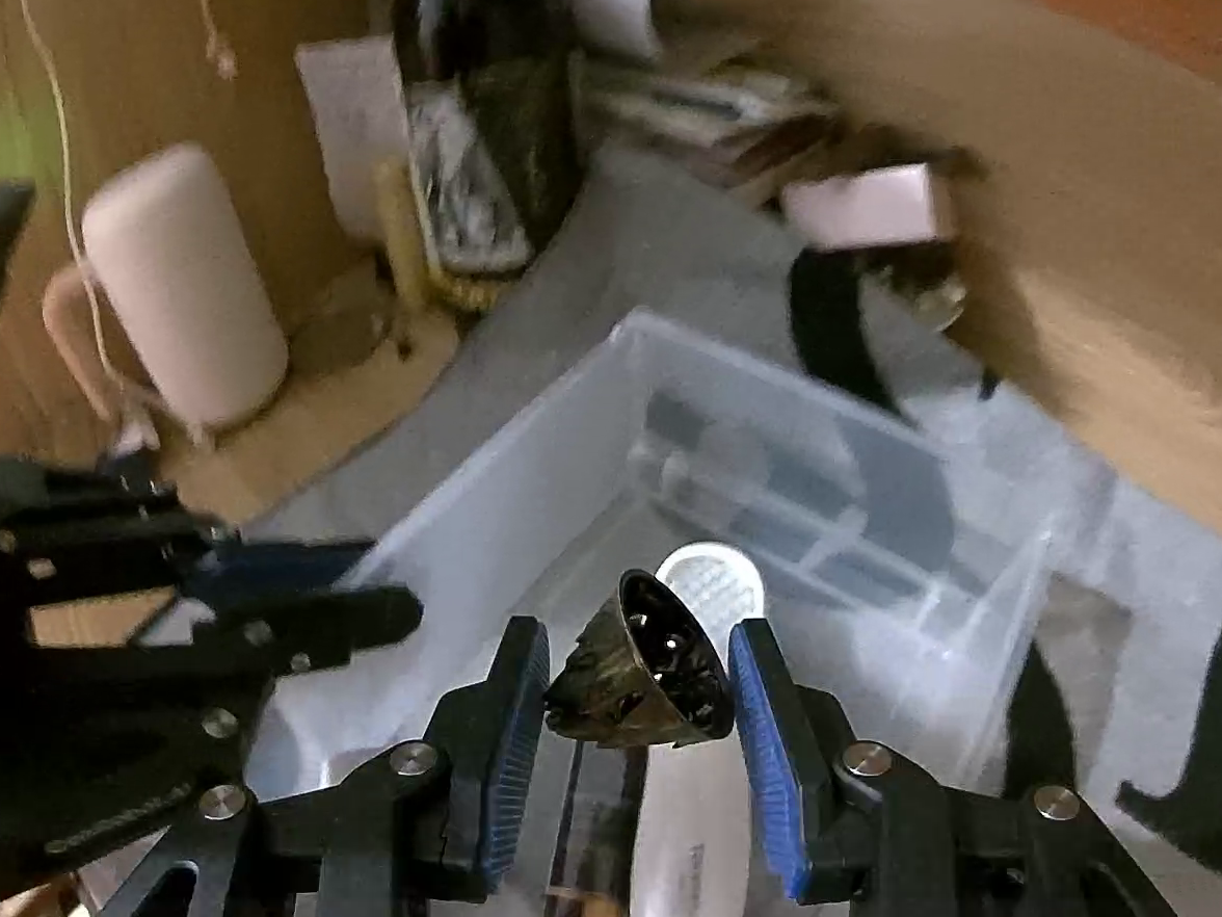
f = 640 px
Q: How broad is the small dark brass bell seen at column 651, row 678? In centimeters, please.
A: ~3.3 cm.
